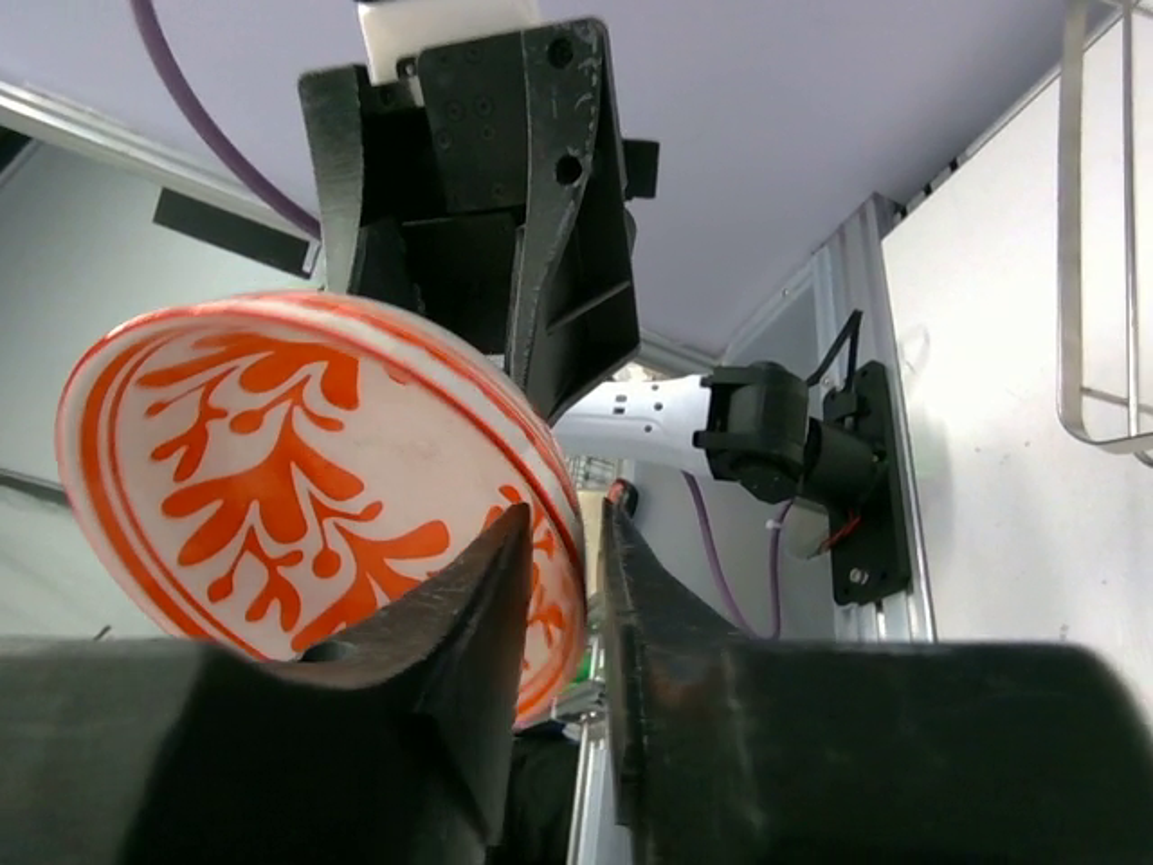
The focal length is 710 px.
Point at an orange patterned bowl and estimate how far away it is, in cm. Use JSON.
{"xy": [278, 458], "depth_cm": 18.0}
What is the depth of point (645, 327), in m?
0.890
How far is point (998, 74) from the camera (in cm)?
57.3
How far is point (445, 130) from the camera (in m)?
0.226
